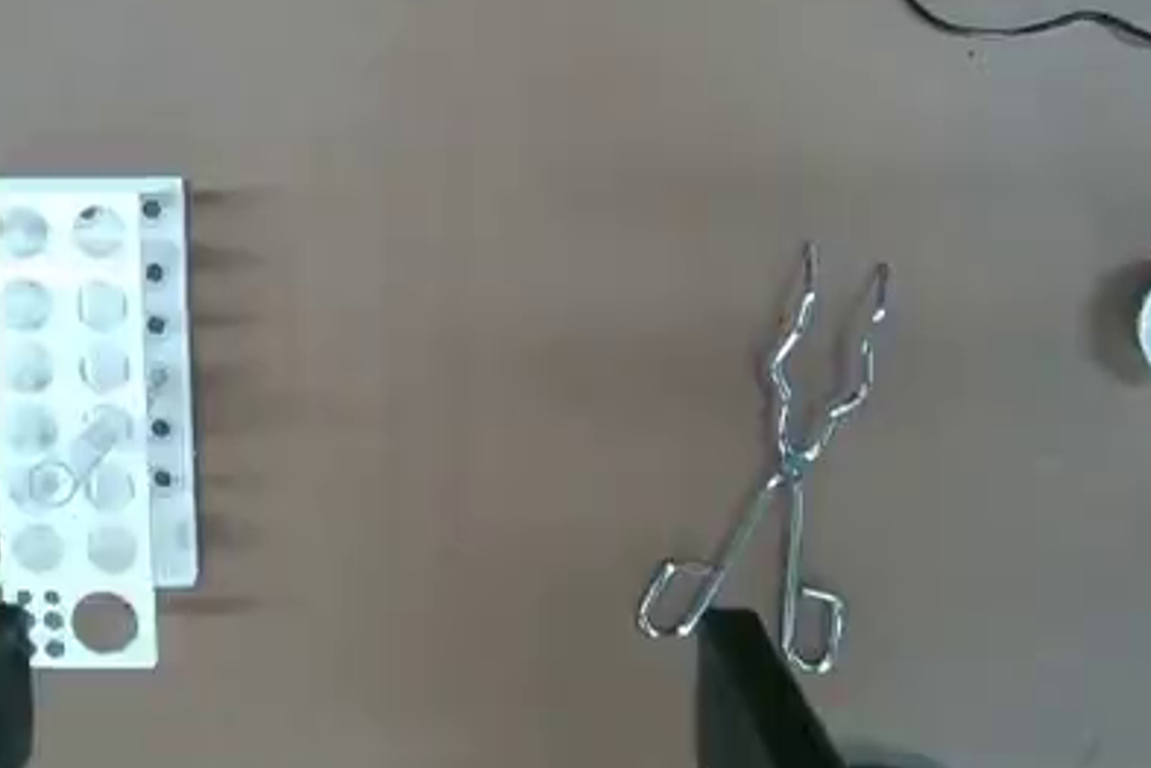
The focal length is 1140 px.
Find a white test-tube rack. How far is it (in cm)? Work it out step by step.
Pixel: (86, 423)
Opposite edges: (77, 180), (93, 666)
Apparent span = sqrt((93 - 77)^2 + (666 - 180)^2) = 486 px
True span: about 22.4 cm
Depth = focal length * true span / apparent span = 1140 * 22.4 / 486 = 52.5 cm
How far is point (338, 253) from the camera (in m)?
0.594
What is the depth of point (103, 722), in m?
0.629
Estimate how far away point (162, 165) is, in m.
0.587
